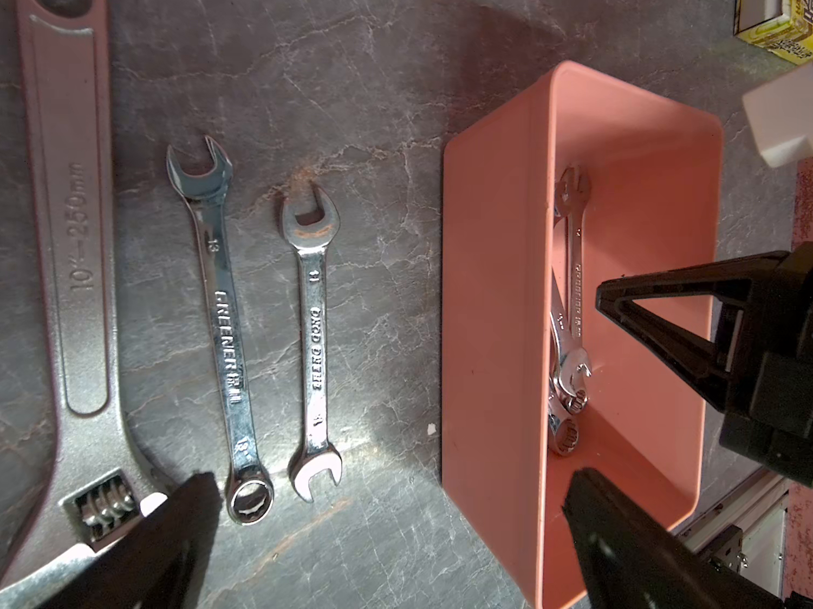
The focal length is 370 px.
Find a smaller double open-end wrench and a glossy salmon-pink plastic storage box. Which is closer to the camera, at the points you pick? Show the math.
Smaller double open-end wrench: at (309, 240), depth: about 17.9 cm
Glossy salmon-pink plastic storage box: at (652, 150), depth: about 24.2 cm
Comparison: 17.9 < 24.2
Closer to the camera: smaller double open-end wrench
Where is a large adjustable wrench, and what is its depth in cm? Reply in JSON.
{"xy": [106, 488], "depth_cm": 14.5}
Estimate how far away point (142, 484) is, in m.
0.147
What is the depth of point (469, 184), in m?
0.197
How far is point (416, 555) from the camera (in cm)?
23.5
